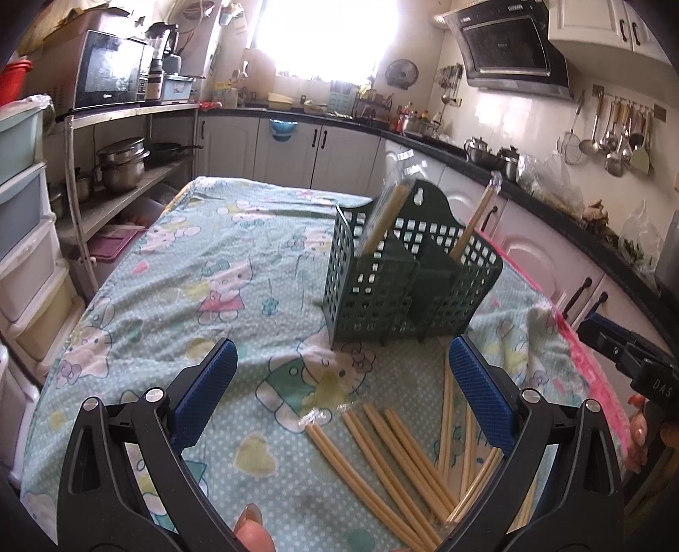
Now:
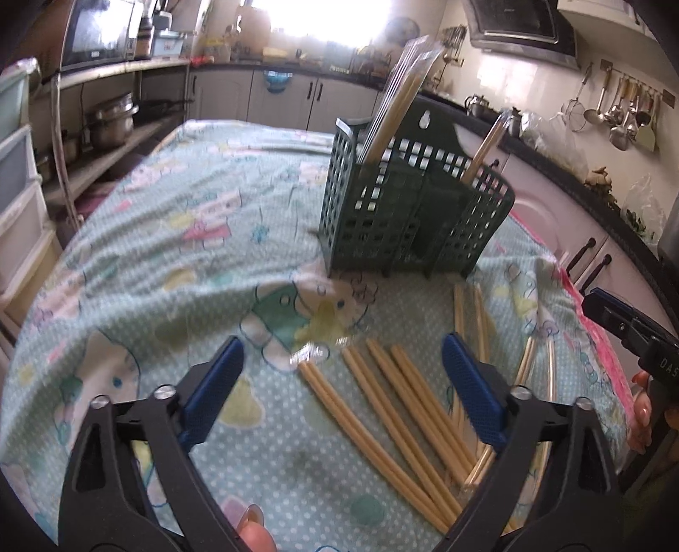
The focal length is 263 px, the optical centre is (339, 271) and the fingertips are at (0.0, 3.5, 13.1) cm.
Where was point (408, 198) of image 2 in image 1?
[400, 280]
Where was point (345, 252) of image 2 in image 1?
[346, 327]
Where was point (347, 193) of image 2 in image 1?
[346, 281]
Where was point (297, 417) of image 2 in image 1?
[304, 468]
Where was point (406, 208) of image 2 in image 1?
[399, 289]
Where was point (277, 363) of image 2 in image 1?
[288, 425]
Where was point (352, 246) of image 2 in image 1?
[352, 322]
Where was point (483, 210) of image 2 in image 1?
[472, 279]
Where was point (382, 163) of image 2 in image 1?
[376, 253]
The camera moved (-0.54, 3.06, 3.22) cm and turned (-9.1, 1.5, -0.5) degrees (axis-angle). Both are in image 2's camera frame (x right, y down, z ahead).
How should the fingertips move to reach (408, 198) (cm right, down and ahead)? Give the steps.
In image 1: (400, 280)
Lens distortion: too large to triangulate
Estimated depth ≈ 19.8 cm
Right of the camera ≈ 5.5 cm
Down from the camera ≈ -5.8 cm
From the fingertips = (right, down, depth) − fingertips = (5.5, -5.8, 19.8) − (0.0, 3.5, 13.1) = (5.5, -9.3, 6.7) cm
Would the fingertips close on that exact spot? no
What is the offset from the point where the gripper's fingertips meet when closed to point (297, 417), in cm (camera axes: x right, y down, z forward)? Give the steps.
In image 1: (304, 468)
Lens distortion: too large to triangulate
Estimated depth ≈ 13.8 cm
Right of the camera ≈ -2.5 cm
Down from the camera ≈ 8.7 cm
From the fingertips = (right, down, depth) − fingertips = (-2.5, 8.7, 13.8) − (0.0, 3.5, 13.1) = (-2.5, 5.2, 0.7) cm
Would the fingertips close on that exact spot? no
